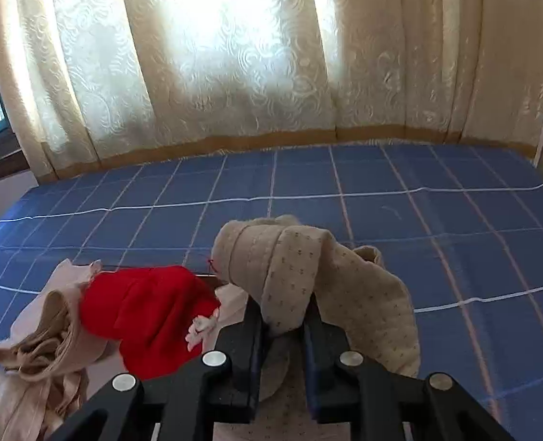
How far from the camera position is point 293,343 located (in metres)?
0.095

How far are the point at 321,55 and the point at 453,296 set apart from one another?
1.194 ft

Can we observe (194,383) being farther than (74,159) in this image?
No

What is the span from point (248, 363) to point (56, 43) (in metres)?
0.632

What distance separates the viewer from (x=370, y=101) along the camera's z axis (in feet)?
1.398

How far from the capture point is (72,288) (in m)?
0.167

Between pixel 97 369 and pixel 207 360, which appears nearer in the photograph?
pixel 207 360

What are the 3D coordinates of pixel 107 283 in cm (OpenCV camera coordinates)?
(-11.5, 4.3, 18.1)

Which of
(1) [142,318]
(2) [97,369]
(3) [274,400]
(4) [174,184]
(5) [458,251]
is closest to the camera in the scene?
(3) [274,400]

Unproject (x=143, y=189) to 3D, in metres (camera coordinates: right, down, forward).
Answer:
(-0.217, -0.053, 0.468)

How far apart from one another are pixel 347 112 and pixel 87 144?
0.530 metres

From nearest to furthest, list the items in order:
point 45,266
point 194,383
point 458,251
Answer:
1. point 194,383
2. point 458,251
3. point 45,266

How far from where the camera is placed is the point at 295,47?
0.382 metres

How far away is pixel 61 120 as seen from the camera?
0.492m

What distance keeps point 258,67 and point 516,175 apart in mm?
457

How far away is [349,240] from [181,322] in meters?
0.197

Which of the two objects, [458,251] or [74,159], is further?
[74,159]

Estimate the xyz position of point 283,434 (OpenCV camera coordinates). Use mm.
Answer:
(4, 78, 87)

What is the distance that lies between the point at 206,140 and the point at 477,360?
0.515 meters

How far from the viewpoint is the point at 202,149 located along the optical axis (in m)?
0.532

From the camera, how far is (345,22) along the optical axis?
34.4cm

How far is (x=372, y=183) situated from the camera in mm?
388

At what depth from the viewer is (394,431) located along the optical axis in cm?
4.7
